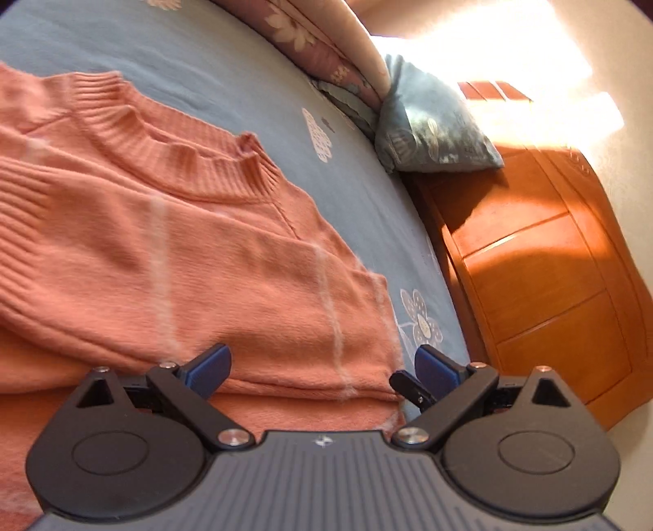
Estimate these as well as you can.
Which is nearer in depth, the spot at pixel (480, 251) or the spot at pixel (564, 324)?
The spot at pixel (564, 324).

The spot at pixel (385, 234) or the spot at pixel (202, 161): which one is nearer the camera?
The spot at pixel (202, 161).

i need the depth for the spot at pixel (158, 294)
Approx. 5.2 in.

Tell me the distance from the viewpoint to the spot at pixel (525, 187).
Approx. 29.6 in.

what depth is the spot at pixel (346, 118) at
Approx. 29.4 in.

